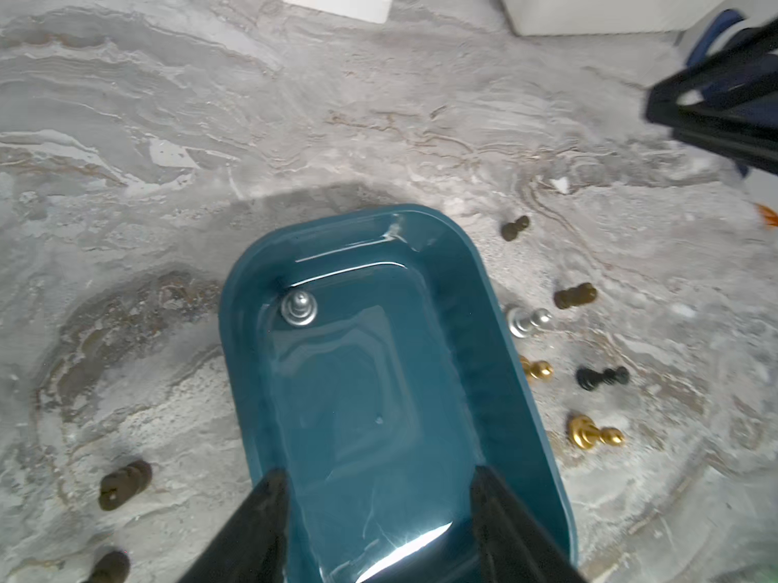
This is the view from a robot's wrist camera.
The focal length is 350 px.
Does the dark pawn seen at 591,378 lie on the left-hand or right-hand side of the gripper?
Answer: Right, I think.
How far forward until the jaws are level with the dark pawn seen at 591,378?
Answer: 16.7 centimeters ahead.
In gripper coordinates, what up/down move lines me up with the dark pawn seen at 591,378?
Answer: Go 10.5 centimeters down.
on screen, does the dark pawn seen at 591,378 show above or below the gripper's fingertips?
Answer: The dark pawn seen at 591,378 appears above the gripper's fingertips in the photo.
